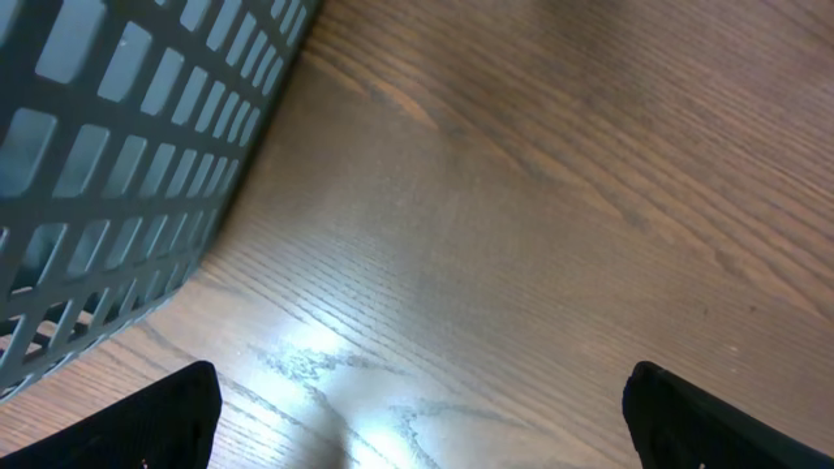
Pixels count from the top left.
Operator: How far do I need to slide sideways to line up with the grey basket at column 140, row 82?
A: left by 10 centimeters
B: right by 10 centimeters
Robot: A
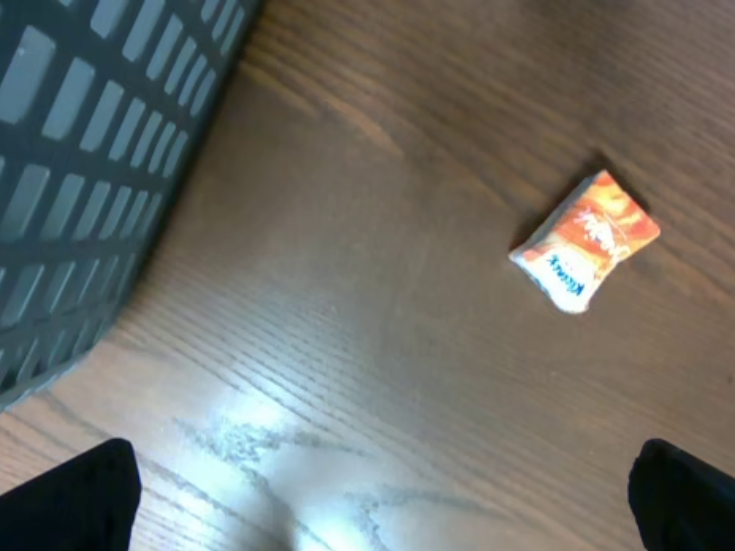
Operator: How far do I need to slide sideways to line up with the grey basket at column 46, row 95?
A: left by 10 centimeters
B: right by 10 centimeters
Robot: A
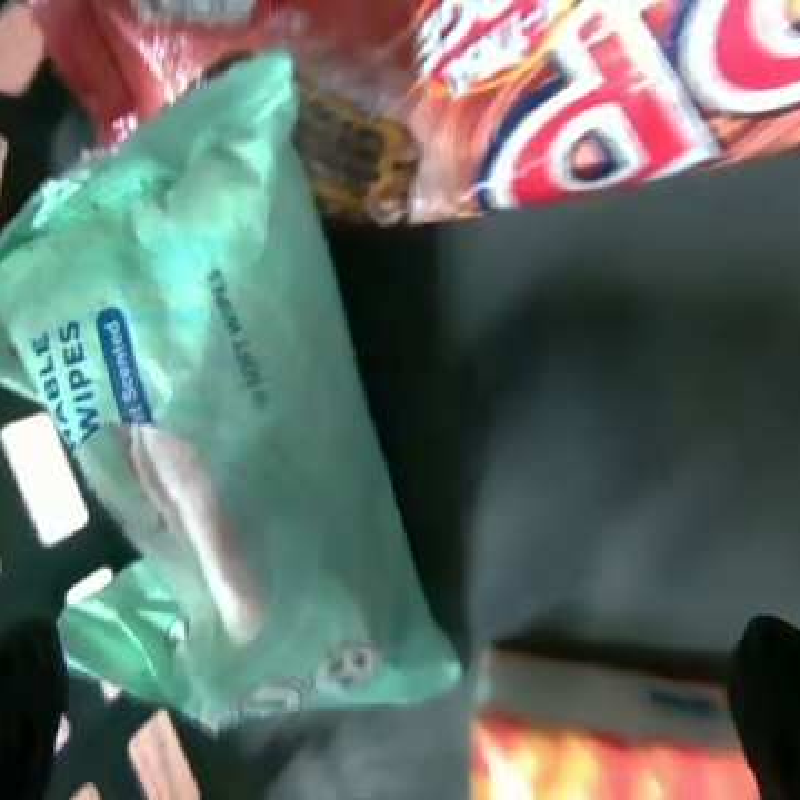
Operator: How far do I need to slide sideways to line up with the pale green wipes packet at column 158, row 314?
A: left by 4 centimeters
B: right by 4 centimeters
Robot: A
